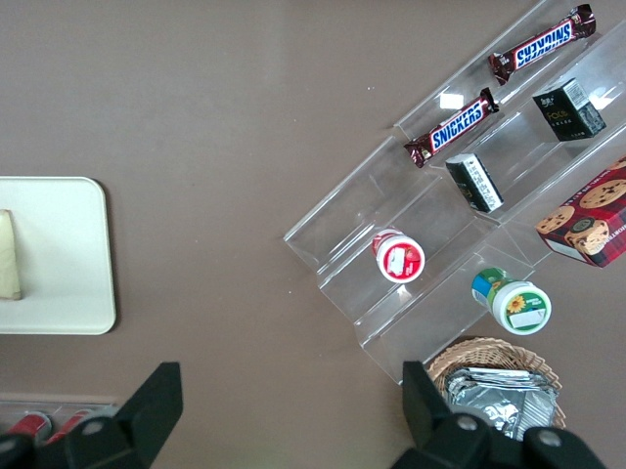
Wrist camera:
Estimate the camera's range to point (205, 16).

~56 centimetres

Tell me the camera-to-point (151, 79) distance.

~58 centimetres

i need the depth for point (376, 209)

~60 centimetres

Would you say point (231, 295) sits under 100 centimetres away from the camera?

yep

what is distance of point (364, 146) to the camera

~59 centimetres

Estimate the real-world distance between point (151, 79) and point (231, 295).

~35 centimetres

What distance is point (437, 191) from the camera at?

~60 centimetres

